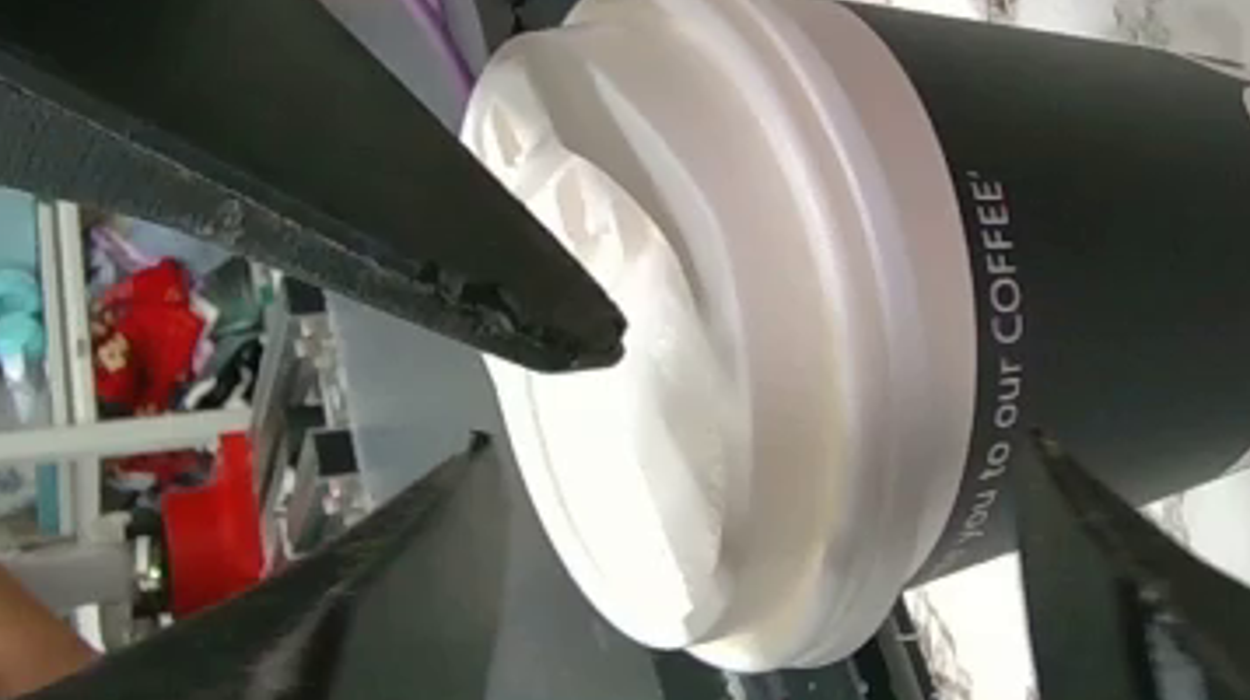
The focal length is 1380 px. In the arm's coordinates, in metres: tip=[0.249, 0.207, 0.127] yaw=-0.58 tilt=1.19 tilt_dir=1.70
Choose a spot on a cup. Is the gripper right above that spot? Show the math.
Cup: pixel (894, 243)
Where the gripper would land: (766, 485)
Error right in the picture ≈ 0.008 m
Error up in the picture ≈ 0.026 m
Picture right, in the arm's axes = (cos(yaw), sin(yaw)) = (cos(-0.58), sin(-0.58)) = (0.836, -0.548)
Picture up, in the arm's axes = (-sin(yaw), cos(yaw)) = (0.548, 0.836)
Move = error right × picture right + error up × picture up = 0.008 × (0.836, -0.548) + 0.026 × (0.548, 0.836) = (0.021, 0.017) m
Target = tip + move = (0.249, 0.207) + (0.021, 0.017) = (0.270, 0.224) m
Length of the move = √(0.021² + 0.017²) = 0.027 m
Lined up (within 0.02 m)? 0.027 ≥ 0.02, so no
